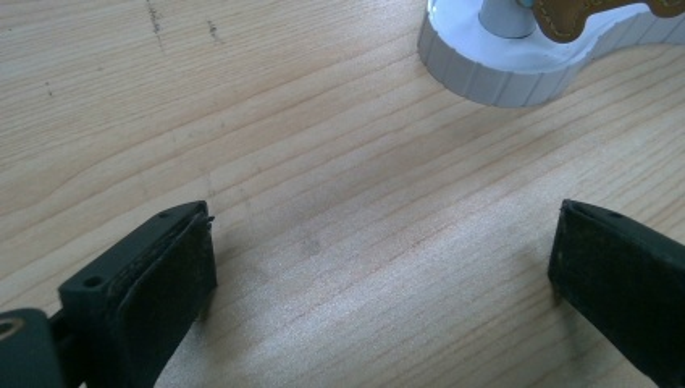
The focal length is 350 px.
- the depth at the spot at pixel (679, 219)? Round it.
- 10 centimeters.
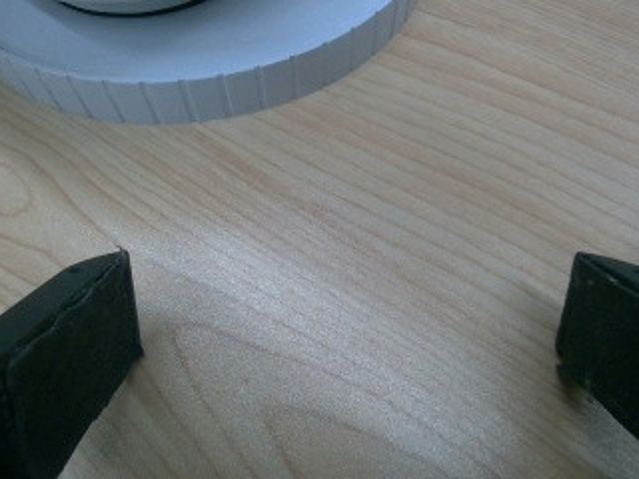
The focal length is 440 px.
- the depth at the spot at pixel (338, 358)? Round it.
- 9 centimeters.
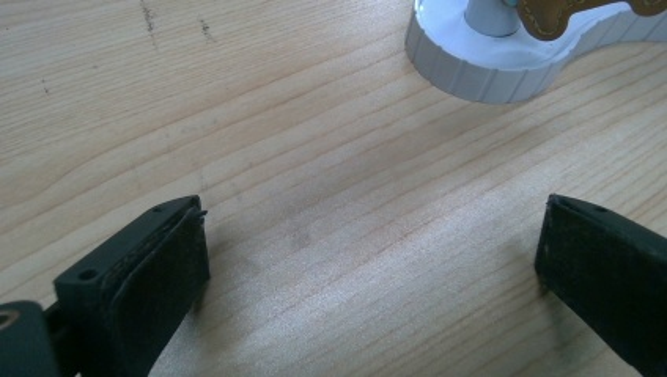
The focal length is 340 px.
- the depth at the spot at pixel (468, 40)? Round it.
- 12 centimeters.
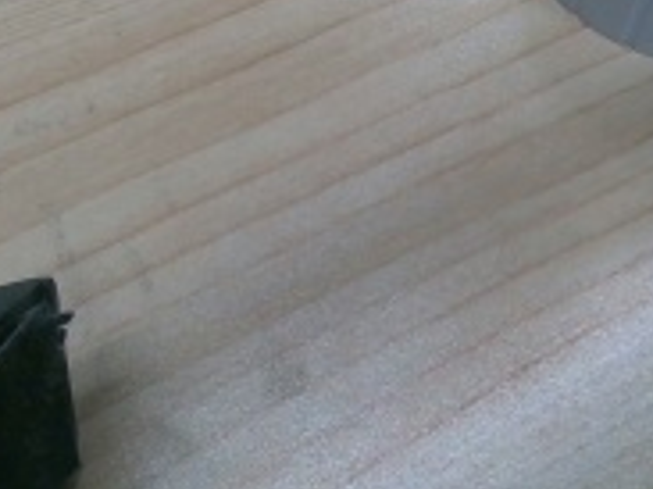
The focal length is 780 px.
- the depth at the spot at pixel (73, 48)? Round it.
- 13 centimeters.
